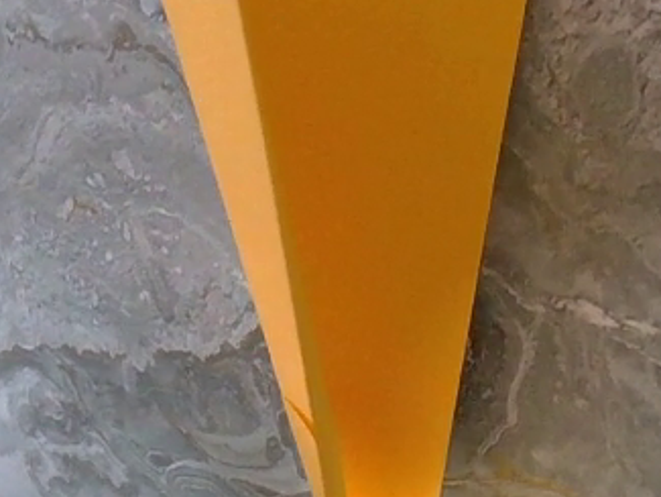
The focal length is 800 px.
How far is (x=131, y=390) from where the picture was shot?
254 millimetres

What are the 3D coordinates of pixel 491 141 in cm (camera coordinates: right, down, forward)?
(2.6, -1.7, 12.9)

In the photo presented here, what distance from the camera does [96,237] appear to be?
0.784 ft

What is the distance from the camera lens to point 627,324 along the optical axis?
12.4 cm

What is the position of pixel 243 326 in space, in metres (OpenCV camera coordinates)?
(-0.022, 0.020, 0.198)

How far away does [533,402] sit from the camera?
14.1 cm

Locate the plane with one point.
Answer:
[350,159]

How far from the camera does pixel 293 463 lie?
201 millimetres

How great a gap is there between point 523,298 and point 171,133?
100 millimetres

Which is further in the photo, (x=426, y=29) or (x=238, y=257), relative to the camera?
(x=238, y=257)

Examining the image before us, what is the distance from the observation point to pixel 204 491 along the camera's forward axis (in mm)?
240

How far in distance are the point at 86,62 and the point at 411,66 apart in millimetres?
115

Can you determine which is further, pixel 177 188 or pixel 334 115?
pixel 177 188

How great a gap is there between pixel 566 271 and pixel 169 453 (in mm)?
161

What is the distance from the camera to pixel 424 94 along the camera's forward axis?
132 mm

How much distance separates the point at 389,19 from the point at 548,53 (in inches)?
1.05

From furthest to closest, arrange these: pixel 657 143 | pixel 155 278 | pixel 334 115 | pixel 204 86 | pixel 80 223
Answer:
pixel 80 223
pixel 155 278
pixel 204 86
pixel 334 115
pixel 657 143

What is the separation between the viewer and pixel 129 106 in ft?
0.674
